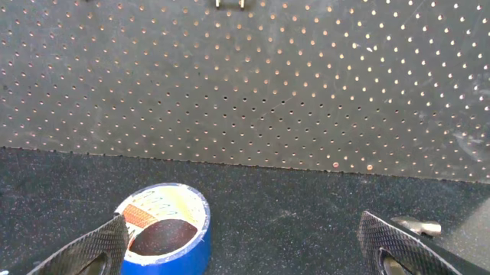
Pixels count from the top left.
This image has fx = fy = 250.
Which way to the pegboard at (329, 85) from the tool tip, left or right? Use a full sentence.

To line up with the pegboard, the gripper must shift right.

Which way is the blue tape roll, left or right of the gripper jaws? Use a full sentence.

The blue tape roll is positioned to the gripper's left.

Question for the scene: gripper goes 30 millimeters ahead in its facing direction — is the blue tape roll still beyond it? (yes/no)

yes

